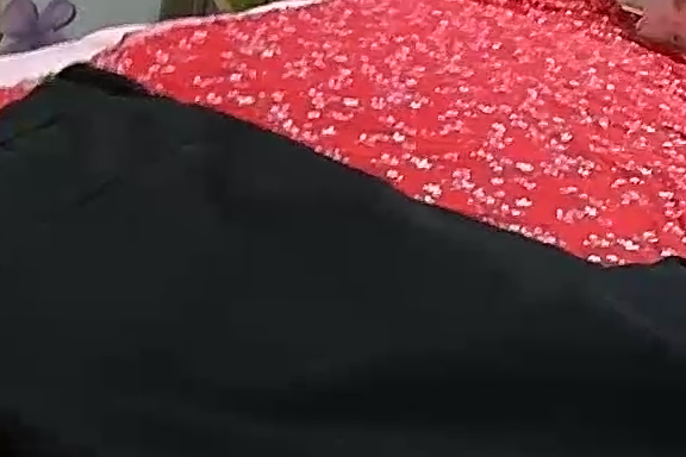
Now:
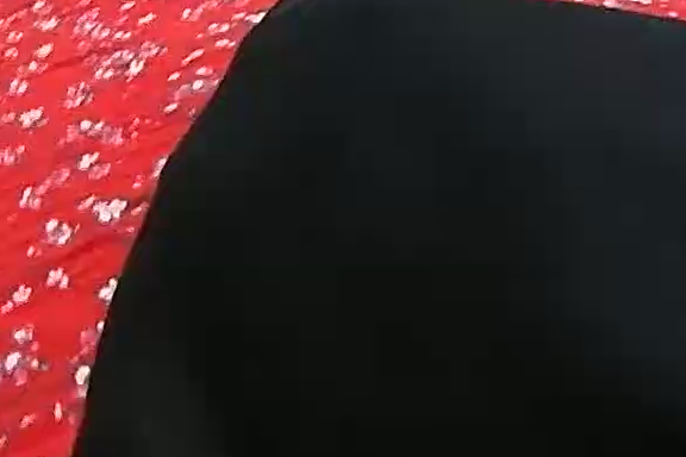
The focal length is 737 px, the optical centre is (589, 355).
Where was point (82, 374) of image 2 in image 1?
out of view
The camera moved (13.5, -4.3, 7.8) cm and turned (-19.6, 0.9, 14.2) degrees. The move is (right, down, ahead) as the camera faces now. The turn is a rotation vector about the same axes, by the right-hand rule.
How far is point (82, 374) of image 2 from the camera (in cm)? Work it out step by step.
Match in image 1: out of view, so can't triangulate
Estimated depth ~ 15.4 cm
